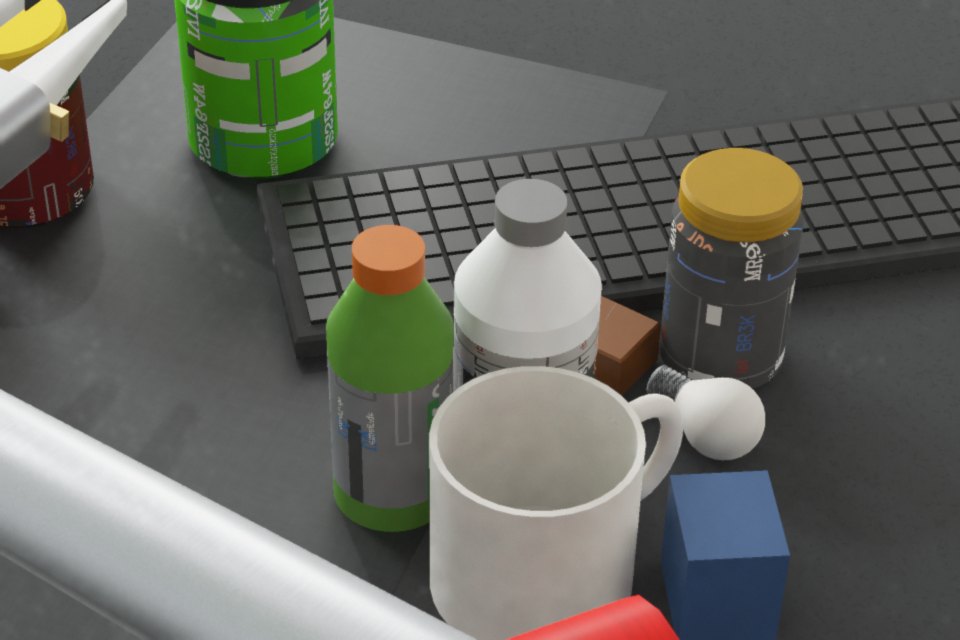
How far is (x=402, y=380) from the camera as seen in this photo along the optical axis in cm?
84.8

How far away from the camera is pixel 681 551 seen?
838 millimetres

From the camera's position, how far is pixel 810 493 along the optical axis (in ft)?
3.05

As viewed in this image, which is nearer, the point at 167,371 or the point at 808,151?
the point at 167,371

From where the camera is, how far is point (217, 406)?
96.7 centimetres

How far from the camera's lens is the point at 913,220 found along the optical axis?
1056 mm

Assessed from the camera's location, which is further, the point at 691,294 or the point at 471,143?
the point at 471,143

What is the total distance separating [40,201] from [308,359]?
175mm

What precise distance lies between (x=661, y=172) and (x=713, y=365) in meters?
0.16

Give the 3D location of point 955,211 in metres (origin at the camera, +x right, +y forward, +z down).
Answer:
(0.249, 1.066, -0.057)

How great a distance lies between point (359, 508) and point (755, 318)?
0.20 meters

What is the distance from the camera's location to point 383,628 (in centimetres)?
54.2

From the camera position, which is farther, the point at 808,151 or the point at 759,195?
the point at 808,151

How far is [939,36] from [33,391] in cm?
58.5

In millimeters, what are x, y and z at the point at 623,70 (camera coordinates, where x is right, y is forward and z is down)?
(84, 1188, -146)

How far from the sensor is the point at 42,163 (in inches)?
40.93

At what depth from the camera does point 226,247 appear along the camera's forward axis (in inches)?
41.64

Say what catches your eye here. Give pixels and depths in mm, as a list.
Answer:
- bottle (387,381): 847 mm
- jar (731,267): 921 mm
